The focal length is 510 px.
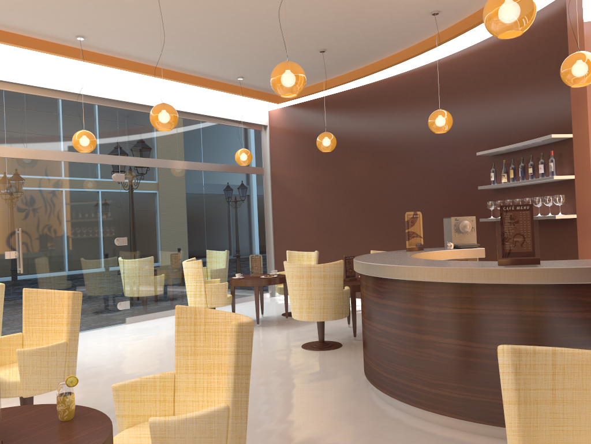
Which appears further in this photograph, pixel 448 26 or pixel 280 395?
pixel 448 26

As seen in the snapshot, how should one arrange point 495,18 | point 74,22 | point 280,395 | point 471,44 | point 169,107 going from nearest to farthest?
point 495,18
point 280,395
point 169,107
point 74,22
point 471,44

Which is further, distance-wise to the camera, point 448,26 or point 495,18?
point 448,26

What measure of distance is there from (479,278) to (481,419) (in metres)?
0.91

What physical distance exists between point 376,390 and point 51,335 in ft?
8.64

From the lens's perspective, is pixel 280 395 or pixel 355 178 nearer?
pixel 280 395

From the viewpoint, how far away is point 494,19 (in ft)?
9.86

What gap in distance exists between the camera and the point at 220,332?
2633 mm

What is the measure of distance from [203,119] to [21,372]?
6568 millimetres

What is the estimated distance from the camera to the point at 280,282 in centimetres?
749

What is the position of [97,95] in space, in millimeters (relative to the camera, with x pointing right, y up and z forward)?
(-2989, 1902, 7718)

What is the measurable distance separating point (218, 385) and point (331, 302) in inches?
125

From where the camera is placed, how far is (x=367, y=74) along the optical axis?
332 inches

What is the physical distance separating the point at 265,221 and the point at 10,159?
4862 millimetres

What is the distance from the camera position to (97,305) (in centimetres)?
769

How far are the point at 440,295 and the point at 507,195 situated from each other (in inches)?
144

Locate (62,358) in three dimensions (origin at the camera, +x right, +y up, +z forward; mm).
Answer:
(-1632, -957, 3587)

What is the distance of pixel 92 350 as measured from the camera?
6.29 metres

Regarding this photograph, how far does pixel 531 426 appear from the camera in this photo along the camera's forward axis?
5.03 feet

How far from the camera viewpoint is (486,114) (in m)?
6.86

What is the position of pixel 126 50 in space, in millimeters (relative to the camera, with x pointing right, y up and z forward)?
(-2380, 2420, 7214)

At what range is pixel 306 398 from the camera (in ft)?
13.8

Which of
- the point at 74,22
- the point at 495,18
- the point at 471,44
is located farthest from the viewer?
the point at 471,44
